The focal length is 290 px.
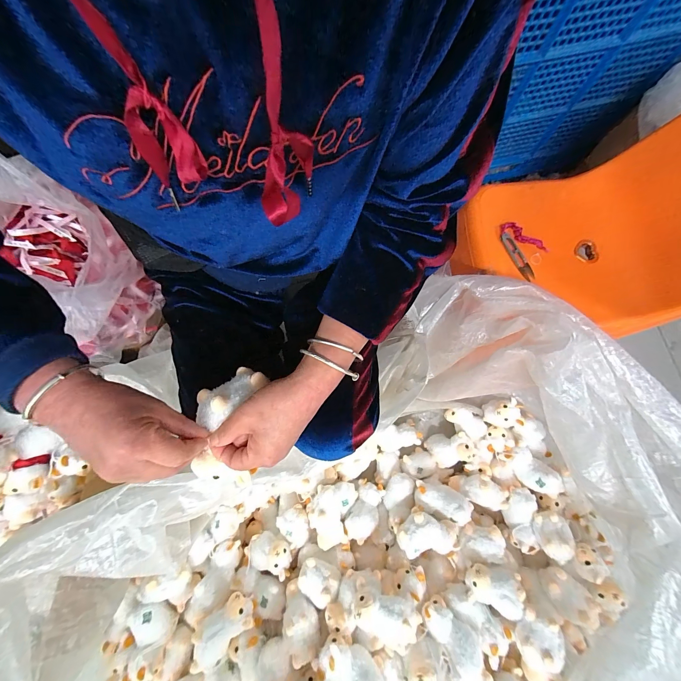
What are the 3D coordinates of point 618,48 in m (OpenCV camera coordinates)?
(0.565, -0.593, 0.590)

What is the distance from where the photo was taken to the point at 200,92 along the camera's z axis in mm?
176

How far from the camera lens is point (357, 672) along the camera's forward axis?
479mm

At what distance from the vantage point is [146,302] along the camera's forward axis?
1.905 feet

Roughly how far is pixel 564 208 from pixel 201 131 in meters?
0.714

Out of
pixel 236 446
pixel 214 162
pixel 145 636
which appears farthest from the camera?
pixel 145 636

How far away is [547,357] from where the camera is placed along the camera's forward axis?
426 millimetres

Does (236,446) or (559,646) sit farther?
(559,646)

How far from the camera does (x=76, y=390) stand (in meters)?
0.252

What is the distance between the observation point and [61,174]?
0.730 ft

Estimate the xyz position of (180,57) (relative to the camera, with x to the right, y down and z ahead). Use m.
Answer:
(-0.091, -0.161, 0.165)

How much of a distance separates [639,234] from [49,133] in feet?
2.575

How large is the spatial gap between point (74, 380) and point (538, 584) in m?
0.843

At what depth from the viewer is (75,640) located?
467 millimetres

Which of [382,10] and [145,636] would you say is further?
[145,636]

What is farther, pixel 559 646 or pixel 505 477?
pixel 505 477

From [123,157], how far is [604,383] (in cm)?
63.3

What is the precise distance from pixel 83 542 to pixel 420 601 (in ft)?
1.961

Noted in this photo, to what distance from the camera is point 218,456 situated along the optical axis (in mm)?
308

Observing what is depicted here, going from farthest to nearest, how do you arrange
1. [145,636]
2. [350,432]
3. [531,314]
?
1. [145,636]
2. [531,314]
3. [350,432]

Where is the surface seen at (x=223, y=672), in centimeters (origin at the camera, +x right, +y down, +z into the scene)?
(-21.3, 60.4, 52.8)

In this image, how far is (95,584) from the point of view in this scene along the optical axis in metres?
0.496

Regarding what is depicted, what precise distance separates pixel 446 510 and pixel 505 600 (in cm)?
16.4
